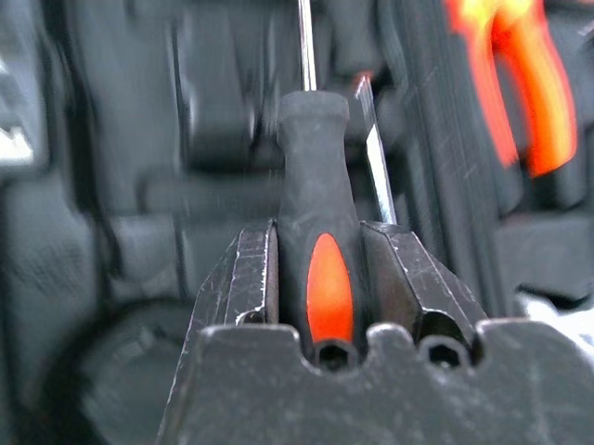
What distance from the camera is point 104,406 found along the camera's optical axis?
9.7 centimetres

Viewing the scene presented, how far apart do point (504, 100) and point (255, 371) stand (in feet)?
0.504

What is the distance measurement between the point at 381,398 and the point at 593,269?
14.4 cm

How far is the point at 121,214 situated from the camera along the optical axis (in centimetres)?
10.7

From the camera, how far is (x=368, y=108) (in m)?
0.132

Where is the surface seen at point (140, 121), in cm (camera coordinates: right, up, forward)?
(-4.8, 3.1, 11.6)

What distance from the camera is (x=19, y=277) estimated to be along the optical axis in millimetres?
93

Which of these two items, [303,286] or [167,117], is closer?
[303,286]

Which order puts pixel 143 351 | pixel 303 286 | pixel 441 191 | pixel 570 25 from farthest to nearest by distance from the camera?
pixel 570 25
pixel 441 191
pixel 143 351
pixel 303 286

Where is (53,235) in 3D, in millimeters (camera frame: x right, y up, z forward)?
(-64, -4, 97)

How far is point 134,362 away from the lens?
100 millimetres

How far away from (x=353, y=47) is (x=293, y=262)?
92 millimetres

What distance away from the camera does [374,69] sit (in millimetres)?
134

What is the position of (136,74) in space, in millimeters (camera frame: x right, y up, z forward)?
(-51, 47, 118)

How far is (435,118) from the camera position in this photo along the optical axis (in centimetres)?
12.9

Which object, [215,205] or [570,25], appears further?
[570,25]

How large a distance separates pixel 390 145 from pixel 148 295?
0.094m

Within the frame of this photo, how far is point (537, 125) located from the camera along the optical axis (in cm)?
15.1

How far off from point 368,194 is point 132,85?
87mm

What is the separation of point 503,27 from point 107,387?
0.646 ft

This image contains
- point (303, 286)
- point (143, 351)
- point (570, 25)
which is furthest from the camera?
point (570, 25)

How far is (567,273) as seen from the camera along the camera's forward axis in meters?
0.138

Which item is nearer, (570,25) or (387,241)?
(387,241)
